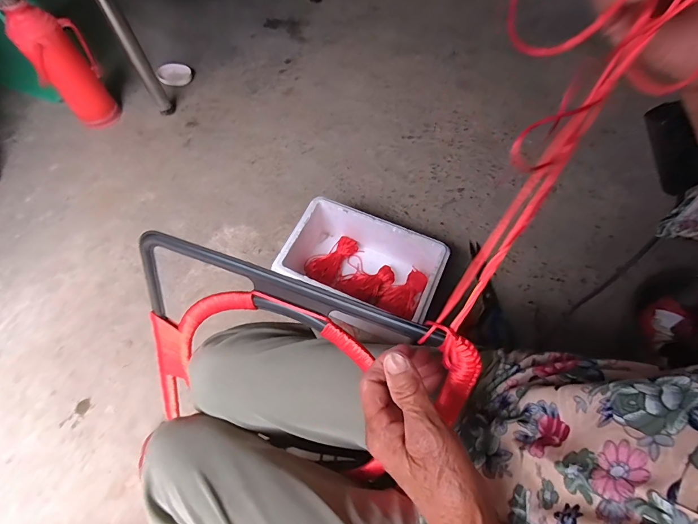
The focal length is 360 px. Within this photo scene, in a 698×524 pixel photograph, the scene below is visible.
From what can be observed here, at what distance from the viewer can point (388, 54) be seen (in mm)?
1375

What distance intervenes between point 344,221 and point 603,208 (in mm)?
740

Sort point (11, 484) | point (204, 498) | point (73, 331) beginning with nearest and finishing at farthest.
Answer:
1. point (204, 498)
2. point (11, 484)
3. point (73, 331)

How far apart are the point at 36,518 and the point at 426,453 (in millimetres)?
859

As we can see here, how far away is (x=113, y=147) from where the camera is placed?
117.0cm

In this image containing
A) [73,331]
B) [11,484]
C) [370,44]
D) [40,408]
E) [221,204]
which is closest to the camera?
[11,484]

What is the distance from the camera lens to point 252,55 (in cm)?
146.2

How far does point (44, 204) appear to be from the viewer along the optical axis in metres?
0.986

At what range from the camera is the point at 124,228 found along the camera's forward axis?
3.352 ft

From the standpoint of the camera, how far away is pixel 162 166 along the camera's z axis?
1.141 meters

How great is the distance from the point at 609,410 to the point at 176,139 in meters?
1.310

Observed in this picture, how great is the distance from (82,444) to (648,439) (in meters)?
0.940

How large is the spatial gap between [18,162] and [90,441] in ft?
3.208

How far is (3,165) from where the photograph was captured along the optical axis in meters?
1.180

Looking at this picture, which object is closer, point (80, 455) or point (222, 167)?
point (80, 455)

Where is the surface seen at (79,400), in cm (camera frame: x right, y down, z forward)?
(-59.4, 30.6, 79.8)

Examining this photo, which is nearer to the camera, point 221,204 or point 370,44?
point 221,204

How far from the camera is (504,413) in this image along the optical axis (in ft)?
1.072

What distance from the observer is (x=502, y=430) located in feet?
1.005

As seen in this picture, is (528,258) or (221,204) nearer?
(528,258)

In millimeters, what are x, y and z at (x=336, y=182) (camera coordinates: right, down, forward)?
(-38, -247, 1118)

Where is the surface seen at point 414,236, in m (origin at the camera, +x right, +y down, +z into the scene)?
(0.149, -0.057, 0.818)

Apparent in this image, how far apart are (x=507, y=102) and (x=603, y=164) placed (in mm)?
373
